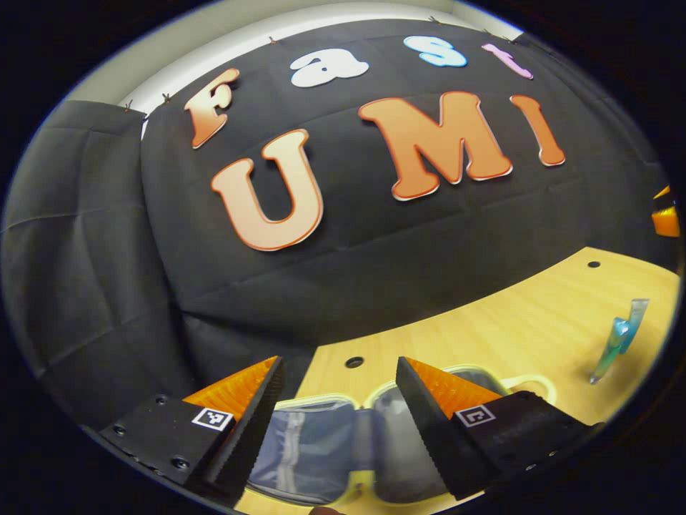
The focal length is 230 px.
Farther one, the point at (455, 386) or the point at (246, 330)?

point at (246, 330)

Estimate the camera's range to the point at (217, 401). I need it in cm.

7.6

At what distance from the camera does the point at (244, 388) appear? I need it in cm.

9.4

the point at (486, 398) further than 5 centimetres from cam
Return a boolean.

True

